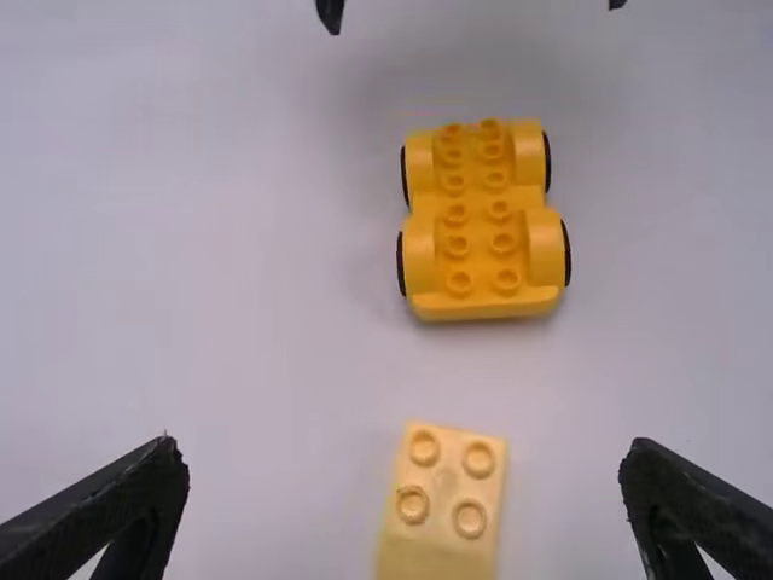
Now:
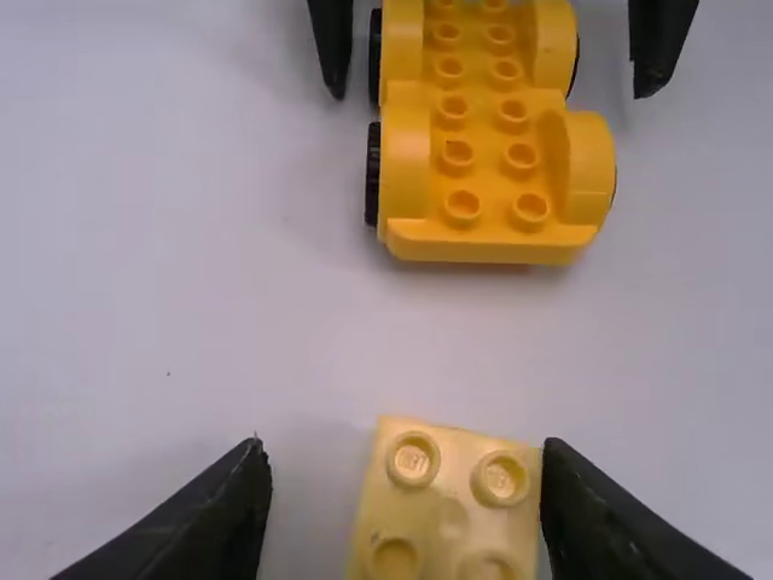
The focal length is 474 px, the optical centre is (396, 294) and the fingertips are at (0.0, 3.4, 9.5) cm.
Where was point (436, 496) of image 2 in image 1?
[438, 468]
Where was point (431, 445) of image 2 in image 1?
[434, 437]
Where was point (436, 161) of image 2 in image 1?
[442, 252]
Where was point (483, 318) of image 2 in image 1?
[488, 356]
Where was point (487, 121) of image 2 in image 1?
[481, 218]
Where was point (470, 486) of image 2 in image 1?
[459, 462]
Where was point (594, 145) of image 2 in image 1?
[548, 232]
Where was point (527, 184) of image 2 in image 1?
[507, 261]
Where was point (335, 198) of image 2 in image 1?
[381, 278]
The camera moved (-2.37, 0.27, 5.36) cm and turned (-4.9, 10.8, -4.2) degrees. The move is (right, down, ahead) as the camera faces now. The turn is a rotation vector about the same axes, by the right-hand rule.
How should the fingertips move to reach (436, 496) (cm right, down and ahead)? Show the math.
Same point in image 1: (438, 468)
Lens distortion: small
Corrected for the turn = (438, 468) rotated by (4.9, -10.8, 4.2) degrees = (337, 423)
Shift in x = 337 − 436 = -99 px
Pixels from centre = 337 − 396 = -59 px
Depth = (focal length × move right − pixels from centre × move ahead) ÷ shift = (474 × (-2.37) − (-59) × 5.36) ÷ (-99) = (-1123.38 − (-316.24)) ÷ (-99) = -807.14 ÷ (-99) = 8.2 cm
Right of the camera = (x − centre x) × depth ÷ focal length = (436 − 396) × 8.2 ÷ 474 = 0.7 cm
Down from the camera = (y − centre y) × depth ÷ focal length = (496 − 294) × 8.2 ÷ 474 = 3.5 cm
Offset = (right, down, depth) − fingertips = (0.7, 3.5, 8.2) − (0.0, 3.4, 9.5) = (0.7, 0.1, -1.3) cm
Would the fingertips close on that exact spot? yes
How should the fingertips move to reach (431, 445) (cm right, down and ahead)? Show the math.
Same point in image 1: (434, 437)
Lens distortion: small
Corrected for the turn = (434, 437) rotated by (4.9, -10.8, 4.2) degrees = (336, 393)
Shift in x = 336 − 431 = -95 px
Pixels from centre = 336 − 396 = -60 px
Depth = (focal length × move right − pixels from centre × move ahead) ÷ shift = (474 × (-2.37) − (-60) × 5.36) ÷ (-95) = (-1123.38 − (-321.6)) ÷ (-95) = -801.78 ÷ (-95) = 8.4 cm
Right of the camera = (x − centre x) × depth ÷ focal length = (431 − 396) × 8.4 ÷ 474 = 0.6 cm
Down from the camera = (y − centre y) × depth ÷ focal length = (445 − 294) × 8.4 ÷ 474 = 2.7 cm
Offset = (right, down, depth) − fingertips = (0.6, 2.7, 8.4) − (0.0, 3.4, 9.5) = (0.6, -0.7, -1.1) cm
Would the fingertips close on that exact spot? maybe
